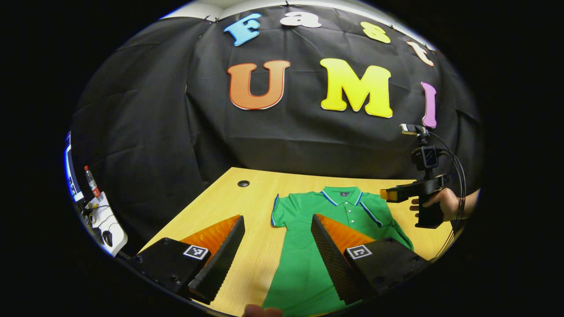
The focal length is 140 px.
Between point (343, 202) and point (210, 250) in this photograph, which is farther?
point (343, 202)

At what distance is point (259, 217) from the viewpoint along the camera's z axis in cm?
38.6

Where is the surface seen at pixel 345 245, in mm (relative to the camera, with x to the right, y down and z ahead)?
(49, 72, 80)

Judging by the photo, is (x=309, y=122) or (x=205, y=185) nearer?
(x=309, y=122)

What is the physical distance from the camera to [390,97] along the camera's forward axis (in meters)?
0.43

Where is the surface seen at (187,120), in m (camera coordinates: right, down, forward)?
(-0.471, -0.234, 0.568)

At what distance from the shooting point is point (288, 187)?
1.837 ft

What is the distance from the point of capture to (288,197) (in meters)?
0.50

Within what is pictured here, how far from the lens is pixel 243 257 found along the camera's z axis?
0.794ft

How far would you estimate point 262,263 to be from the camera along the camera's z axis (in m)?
0.23

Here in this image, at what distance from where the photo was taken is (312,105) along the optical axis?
1.788 ft

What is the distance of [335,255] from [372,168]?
665mm

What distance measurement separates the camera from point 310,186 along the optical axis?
1.865 feet

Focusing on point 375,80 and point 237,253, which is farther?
point 375,80

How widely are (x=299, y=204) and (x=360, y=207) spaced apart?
8.53 inches

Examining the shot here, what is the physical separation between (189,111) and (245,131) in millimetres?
333

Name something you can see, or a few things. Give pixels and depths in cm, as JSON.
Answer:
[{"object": "shirt", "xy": [308, 264], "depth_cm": 22.2}]

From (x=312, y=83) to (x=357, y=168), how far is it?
48.7 centimetres
